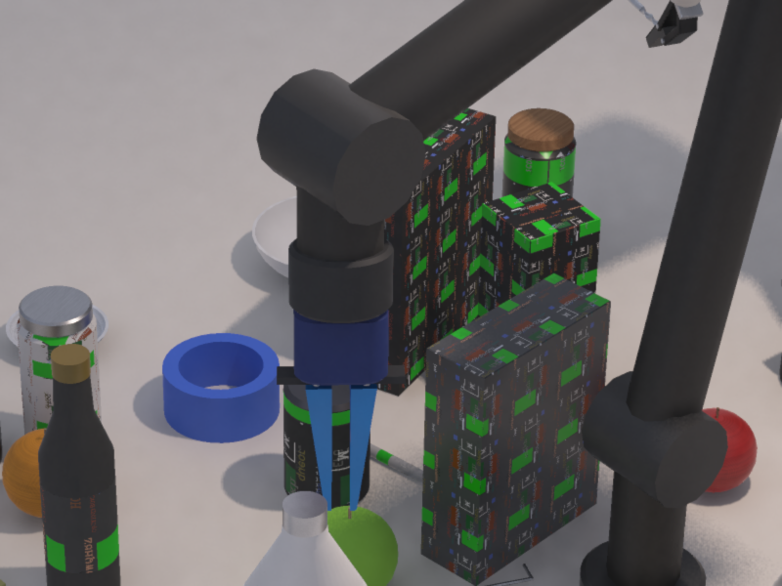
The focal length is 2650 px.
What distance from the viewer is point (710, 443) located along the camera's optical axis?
2.043m

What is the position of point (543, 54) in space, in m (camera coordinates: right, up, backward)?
(0.172, 0.269, -2.974)

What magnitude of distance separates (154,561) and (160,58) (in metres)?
0.901

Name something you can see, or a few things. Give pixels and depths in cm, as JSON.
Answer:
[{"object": "box", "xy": [511, 427], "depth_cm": 211.8}]

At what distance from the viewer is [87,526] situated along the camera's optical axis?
6.865 feet

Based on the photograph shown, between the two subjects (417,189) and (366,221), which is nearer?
(366,221)

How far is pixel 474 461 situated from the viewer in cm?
210.9

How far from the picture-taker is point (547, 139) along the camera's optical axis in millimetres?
2517

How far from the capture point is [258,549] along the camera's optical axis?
2.210 metres

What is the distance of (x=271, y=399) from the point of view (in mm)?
2344

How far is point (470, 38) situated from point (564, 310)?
43.9 cm

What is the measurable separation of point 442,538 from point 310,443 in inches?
5.45

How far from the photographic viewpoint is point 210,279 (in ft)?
8.411

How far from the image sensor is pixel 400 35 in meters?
3.007

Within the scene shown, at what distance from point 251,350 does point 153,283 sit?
8.43 inches

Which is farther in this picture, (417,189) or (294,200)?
(294,200)

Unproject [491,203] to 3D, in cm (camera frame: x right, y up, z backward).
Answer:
(8.7, 7.8, -230.4)

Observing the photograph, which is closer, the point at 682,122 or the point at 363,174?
the point at 363,174
